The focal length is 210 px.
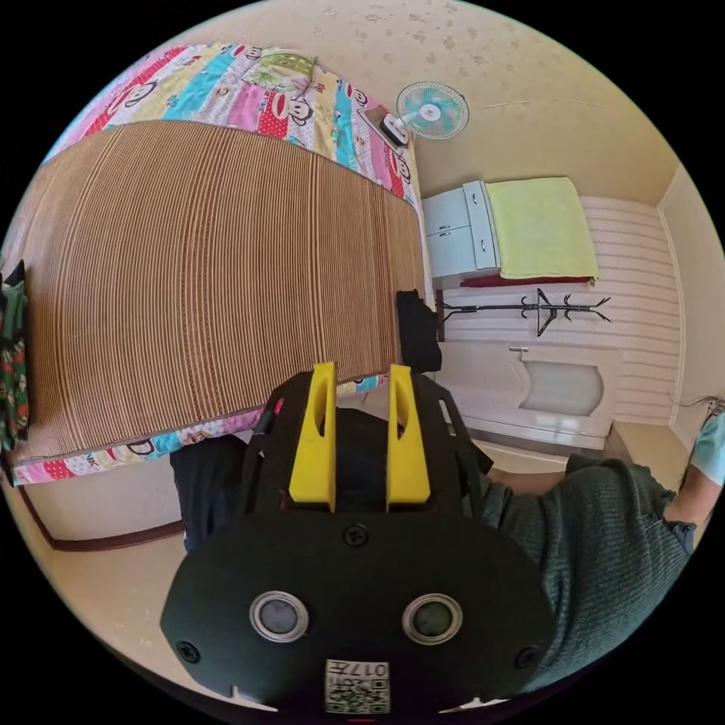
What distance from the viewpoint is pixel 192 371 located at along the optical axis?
0.418 meters

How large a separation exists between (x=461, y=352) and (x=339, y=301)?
2.416 m

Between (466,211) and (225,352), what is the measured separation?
251.2 cm

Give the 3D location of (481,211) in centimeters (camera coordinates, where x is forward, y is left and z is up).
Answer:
(164.1, -119.7, 163.3)

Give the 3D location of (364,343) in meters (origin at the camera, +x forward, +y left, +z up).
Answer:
(0.825, 0.006, 0.104)

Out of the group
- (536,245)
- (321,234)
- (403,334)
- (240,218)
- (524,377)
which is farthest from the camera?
(524,377)

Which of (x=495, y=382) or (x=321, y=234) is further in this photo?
(x=495, y=382)

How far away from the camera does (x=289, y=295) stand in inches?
23.22

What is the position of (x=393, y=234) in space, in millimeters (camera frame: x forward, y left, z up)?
(913, -133, 660)

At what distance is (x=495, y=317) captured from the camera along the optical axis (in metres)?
2.240

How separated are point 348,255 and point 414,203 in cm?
75.7

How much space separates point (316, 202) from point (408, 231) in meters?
0.589

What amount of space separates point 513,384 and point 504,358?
355 millimetres

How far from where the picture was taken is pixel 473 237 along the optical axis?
5.799 feet

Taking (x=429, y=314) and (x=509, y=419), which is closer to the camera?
(x=429, y=314)

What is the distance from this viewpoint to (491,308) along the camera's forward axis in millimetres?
2223

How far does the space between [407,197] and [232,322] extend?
3.871 ft

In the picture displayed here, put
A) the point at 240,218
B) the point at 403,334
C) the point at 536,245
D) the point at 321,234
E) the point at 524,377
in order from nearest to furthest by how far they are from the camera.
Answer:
the point at 240,218
the point at 321,234
the point at 403,334
the point at 536,245
the point at 524,377

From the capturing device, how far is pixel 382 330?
0.893 metres

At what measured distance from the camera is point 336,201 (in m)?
0.666

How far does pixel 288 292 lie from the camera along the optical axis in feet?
1.921

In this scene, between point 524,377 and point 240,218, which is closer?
point 240,218

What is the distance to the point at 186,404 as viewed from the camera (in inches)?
15.98
